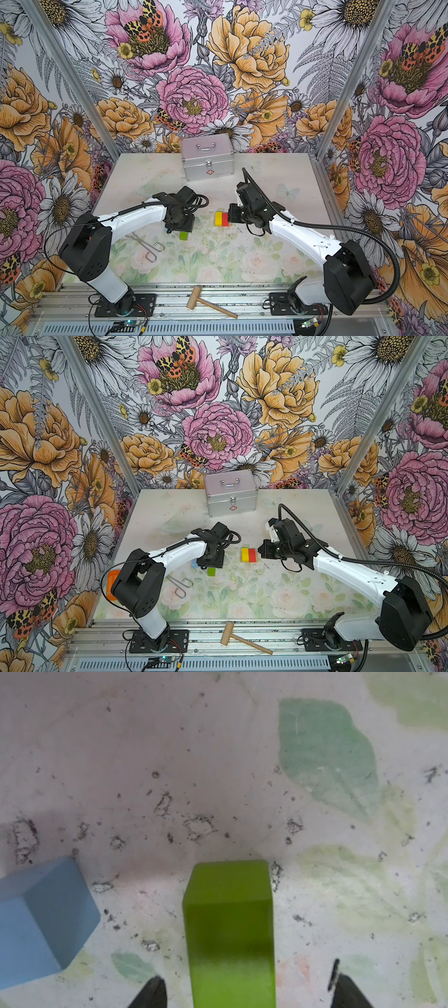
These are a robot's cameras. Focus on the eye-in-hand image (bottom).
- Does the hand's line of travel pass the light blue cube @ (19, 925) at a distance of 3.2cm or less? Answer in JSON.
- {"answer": false}
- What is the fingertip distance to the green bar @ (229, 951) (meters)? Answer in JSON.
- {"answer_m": 0.017}
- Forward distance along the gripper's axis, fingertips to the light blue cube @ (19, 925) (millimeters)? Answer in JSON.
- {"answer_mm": 16}
